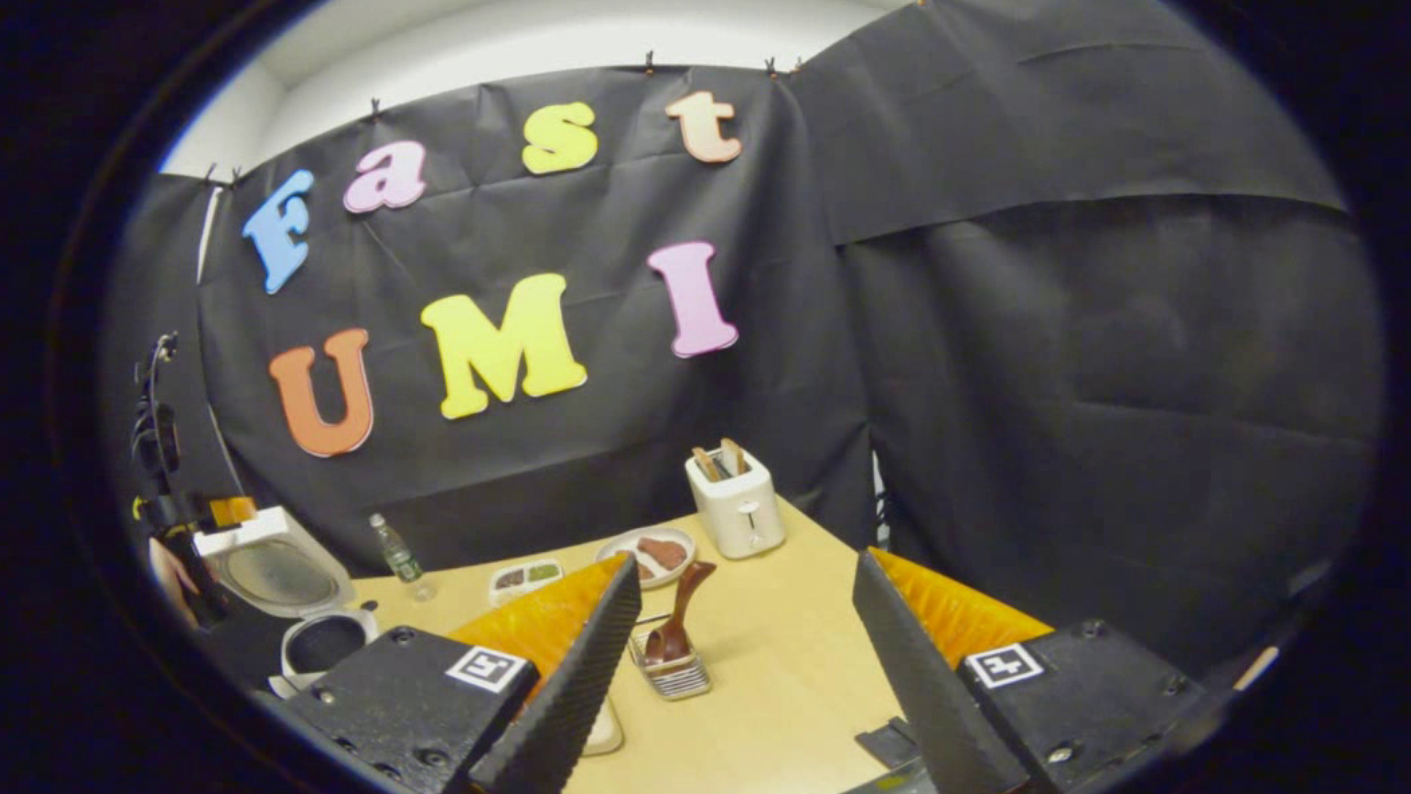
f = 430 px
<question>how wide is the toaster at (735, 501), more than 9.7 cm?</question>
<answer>yes</answer>
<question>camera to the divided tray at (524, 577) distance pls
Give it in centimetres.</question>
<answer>71.4 cm</answer>
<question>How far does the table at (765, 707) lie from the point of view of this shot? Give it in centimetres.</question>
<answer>37.8 cm</answer>
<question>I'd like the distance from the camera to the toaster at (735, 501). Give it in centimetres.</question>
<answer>69.4 cm</answer>
